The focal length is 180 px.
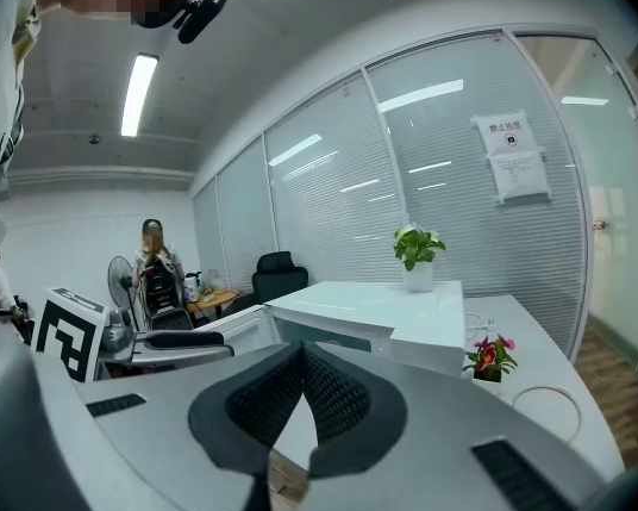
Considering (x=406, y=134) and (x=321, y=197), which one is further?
(x=321, y=197)

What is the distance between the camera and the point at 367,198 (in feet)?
4.282

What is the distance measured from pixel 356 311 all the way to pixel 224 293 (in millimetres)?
2429

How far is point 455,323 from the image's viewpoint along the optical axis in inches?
9.68

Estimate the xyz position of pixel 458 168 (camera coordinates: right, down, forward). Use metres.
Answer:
(0.903, -0.535, 0.930)

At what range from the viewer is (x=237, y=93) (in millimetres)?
1966

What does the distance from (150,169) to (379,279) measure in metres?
3.966

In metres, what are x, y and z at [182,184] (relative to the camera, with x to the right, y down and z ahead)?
(-2.874, -1.506, 3.026)

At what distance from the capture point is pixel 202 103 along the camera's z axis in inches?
83.63

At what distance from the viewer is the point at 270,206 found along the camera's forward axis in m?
1.868

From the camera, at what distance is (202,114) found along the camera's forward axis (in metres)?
2.353

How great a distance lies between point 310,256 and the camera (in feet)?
5.484

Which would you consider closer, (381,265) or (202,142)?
(381,265)

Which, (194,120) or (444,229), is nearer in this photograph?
(444,229)

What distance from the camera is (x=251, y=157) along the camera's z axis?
1.954 metres

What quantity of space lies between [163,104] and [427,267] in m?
4.028

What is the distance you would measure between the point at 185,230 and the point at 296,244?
2881 millimetres

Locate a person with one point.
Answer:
[152, 238]
